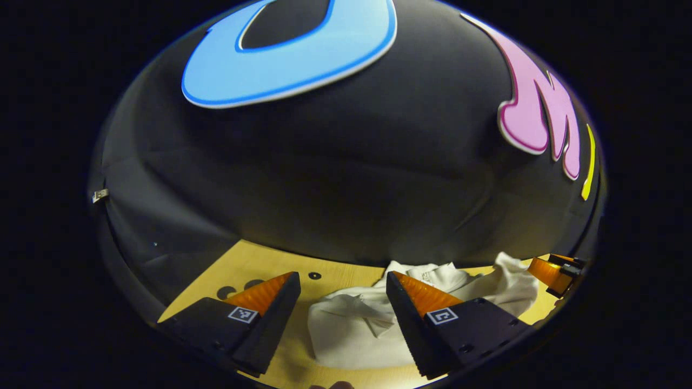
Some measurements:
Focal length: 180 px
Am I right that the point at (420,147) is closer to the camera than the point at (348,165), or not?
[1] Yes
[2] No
[1]
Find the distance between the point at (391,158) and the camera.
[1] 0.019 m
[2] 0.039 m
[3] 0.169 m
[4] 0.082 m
[3]
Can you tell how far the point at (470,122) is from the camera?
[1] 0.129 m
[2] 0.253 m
[1]
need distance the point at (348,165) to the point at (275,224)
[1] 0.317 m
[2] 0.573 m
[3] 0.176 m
[3]
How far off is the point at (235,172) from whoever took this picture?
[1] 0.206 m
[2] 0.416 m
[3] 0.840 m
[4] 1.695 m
[1]
